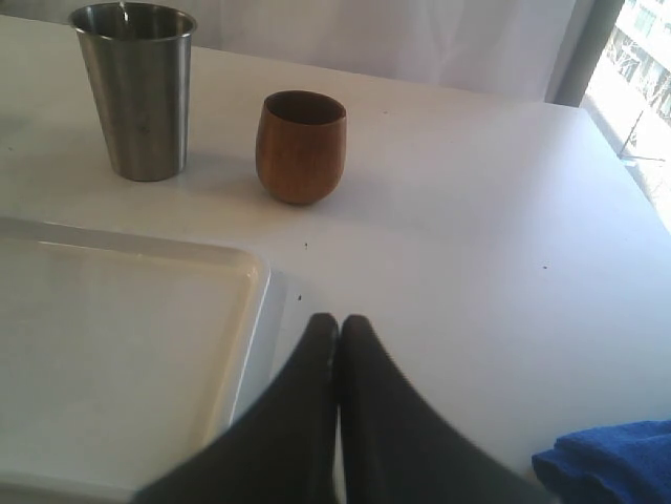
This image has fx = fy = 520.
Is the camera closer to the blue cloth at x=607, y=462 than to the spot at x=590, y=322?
yes
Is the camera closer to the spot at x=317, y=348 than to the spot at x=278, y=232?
yes
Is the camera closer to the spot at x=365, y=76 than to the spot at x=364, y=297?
no
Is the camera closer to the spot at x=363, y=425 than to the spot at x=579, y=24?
yes
